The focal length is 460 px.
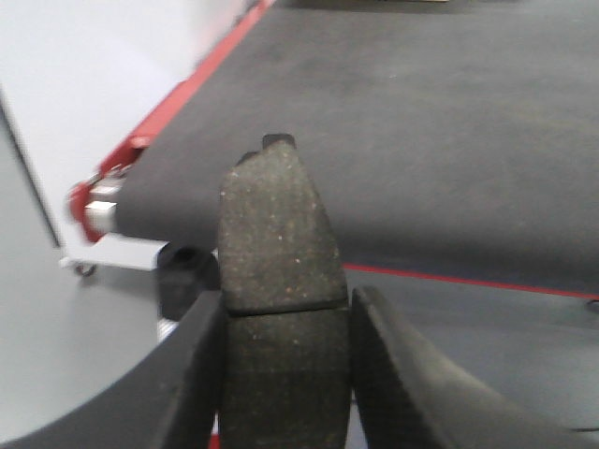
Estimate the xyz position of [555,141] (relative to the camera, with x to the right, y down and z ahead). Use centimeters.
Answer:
(39.1, -9.3, 67.8)

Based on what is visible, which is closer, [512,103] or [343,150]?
[343,150]

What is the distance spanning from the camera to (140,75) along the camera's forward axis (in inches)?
41.73

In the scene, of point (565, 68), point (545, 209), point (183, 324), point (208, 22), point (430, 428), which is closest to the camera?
point (430, 428)

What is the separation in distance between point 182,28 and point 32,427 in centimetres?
107.4

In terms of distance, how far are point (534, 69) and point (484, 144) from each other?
12.61 inches

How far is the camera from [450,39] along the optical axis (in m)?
1.024

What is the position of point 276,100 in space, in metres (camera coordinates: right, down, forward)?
(-0.020, -0.187, 0.824)

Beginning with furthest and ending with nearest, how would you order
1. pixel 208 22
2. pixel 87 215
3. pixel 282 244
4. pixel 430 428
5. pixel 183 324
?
pixel 208 22 → pixel 87 215 → pixel 282 244 → pixel 183 324 → pixel 430 428

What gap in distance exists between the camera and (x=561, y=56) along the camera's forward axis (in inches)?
36.53

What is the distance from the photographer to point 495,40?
39.69 inches

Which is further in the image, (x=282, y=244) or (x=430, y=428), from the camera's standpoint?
(x=282, y=244)

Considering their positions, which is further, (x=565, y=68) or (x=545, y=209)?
(x=565, y=68)

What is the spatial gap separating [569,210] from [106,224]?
0.607 metres

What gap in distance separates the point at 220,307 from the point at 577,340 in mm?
1557

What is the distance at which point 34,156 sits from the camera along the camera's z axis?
129.2cm

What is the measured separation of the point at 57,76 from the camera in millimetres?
1109

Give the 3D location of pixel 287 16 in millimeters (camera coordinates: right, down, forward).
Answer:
(0, -491, 1202)

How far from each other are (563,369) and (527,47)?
0.881 m

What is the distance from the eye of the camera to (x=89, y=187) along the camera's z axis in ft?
2.194

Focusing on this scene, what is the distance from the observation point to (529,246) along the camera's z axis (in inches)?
20.87

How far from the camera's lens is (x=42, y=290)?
1.587 m

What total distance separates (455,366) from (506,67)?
0.947 m
